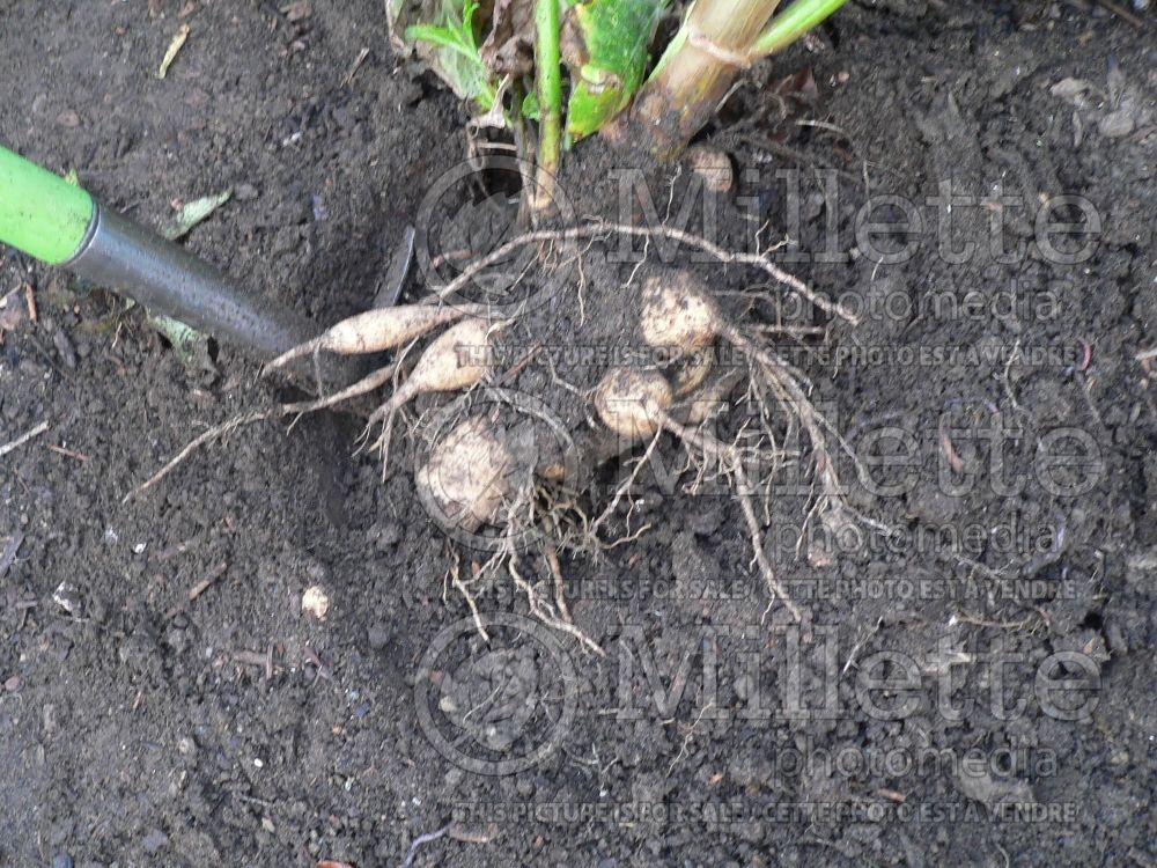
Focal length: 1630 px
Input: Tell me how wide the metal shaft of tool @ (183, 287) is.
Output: 3.4 cm
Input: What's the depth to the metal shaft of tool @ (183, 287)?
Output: 89.3 cm
